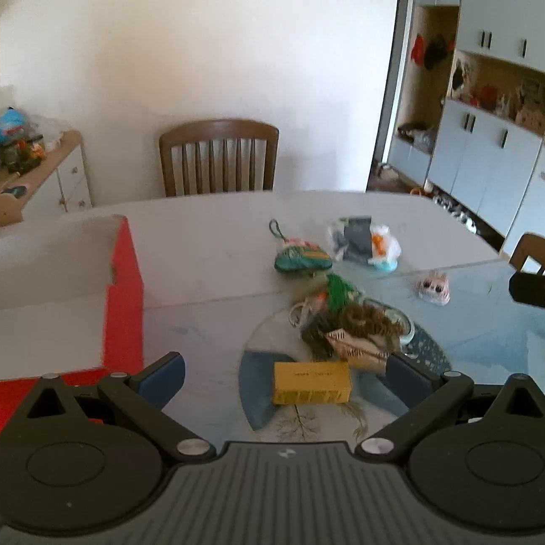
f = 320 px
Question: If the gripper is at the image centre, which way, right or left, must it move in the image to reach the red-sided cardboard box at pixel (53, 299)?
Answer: Left

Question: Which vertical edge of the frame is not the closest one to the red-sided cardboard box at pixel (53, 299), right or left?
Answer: Right

